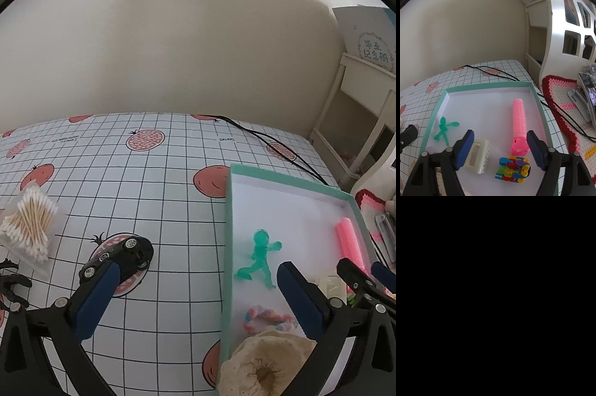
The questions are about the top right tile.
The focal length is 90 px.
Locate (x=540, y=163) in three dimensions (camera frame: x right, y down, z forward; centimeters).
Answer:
(3.6, 5.4, 5.8)

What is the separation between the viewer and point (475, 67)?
35.7 centimetres

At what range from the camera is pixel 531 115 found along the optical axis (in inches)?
7.06

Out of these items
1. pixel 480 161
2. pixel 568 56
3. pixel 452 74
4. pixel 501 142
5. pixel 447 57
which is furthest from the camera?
pixel 447 57

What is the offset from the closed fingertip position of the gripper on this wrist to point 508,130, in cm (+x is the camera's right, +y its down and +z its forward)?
(1.7, 1.1, 3.6)

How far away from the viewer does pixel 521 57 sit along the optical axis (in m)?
0.472

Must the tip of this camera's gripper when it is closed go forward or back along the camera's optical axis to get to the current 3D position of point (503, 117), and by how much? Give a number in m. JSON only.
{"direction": "forward", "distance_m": 0.057}

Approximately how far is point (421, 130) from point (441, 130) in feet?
0.303

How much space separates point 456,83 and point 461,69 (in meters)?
0.112

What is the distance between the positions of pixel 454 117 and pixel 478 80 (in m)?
0.146

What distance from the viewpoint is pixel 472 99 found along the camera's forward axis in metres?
0.229

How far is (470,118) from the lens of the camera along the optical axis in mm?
188

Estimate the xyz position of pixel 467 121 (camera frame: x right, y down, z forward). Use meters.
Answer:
(-0.064, 0.049, 0.183)

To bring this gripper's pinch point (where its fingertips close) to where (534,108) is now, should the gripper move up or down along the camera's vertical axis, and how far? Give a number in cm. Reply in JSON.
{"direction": "up", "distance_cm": 2.7}

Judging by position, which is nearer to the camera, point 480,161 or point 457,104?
point 480,161

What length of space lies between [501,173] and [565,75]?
29.9 cm

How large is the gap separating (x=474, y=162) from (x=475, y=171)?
0.015 meters

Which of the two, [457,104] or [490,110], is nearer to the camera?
[490,110]

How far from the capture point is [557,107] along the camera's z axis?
0.644ft

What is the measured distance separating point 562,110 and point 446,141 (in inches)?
10.39

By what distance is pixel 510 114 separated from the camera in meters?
0.187

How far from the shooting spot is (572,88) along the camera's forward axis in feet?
0.759

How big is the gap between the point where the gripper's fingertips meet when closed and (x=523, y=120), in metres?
0.046

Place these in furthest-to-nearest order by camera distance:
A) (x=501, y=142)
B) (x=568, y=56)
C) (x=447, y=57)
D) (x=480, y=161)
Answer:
(x=447, y=57), (x=568, y=56), (x=501, y=142), (x=480, y=161)

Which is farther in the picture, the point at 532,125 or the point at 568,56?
the point at 568,56

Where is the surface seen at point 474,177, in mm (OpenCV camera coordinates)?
(-39, 124, 103)

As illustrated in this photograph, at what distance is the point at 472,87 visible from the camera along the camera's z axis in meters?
0.232
